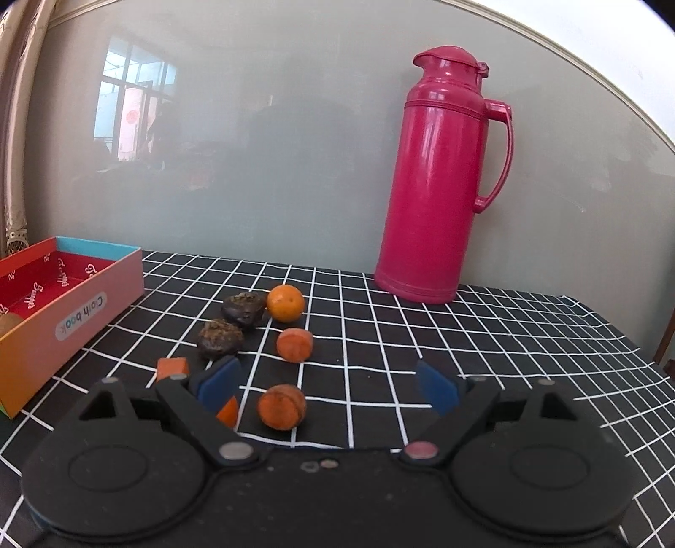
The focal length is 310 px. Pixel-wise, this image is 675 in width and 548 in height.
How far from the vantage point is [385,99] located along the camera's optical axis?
0.433m

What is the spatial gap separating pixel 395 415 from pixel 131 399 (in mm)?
192

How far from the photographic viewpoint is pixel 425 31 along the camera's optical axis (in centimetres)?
38.3

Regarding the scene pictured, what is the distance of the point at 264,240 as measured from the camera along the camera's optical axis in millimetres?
510

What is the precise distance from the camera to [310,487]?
4.7 centimetres

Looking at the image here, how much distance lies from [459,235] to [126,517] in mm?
441

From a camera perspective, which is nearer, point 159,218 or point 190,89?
point 190,89

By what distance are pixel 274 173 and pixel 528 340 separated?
1.475 ft

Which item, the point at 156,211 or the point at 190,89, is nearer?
the point at 190,89

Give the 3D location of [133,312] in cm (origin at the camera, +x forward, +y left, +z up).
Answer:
(29.1, 21.2, -2.7)

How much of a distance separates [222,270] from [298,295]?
0.170 m

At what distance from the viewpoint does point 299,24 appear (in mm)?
379

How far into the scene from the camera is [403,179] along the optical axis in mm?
408

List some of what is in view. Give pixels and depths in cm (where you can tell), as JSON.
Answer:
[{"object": "cut orange chunk", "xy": [295, 345], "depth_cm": 25.7}, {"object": "counter", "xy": [464, 346], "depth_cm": 32.9}, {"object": "orange block", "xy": [172, 368]}]

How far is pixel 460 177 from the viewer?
1.223ft

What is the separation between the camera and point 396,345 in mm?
316

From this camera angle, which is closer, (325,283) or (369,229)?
(325,283)

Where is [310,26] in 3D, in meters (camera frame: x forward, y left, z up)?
(0.381, 0.031, 0.427)
